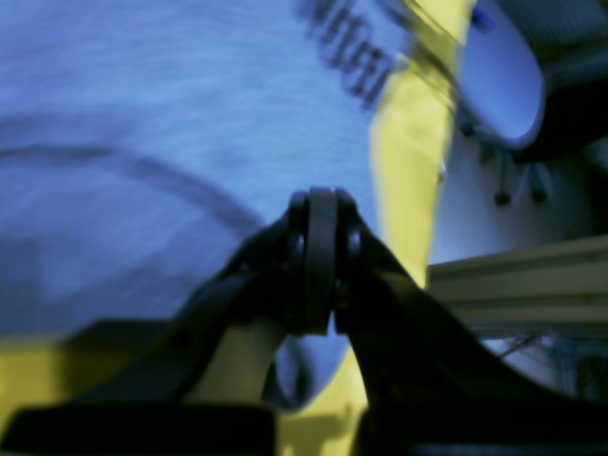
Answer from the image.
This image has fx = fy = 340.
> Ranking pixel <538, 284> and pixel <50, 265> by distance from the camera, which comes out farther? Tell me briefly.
Pixel <538, 284> is further.
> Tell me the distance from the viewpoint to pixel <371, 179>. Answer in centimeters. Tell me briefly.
I'd say 23.9cm.
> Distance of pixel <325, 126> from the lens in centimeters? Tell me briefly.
22.3cm from the camera.
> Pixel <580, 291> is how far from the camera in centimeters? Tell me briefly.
It's roughly 23.8cm from the lens.
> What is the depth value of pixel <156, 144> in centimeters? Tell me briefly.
15.8cm.
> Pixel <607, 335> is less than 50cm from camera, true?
Yes
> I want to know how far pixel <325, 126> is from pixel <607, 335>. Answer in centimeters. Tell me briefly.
About 23.8cm, straight-line.
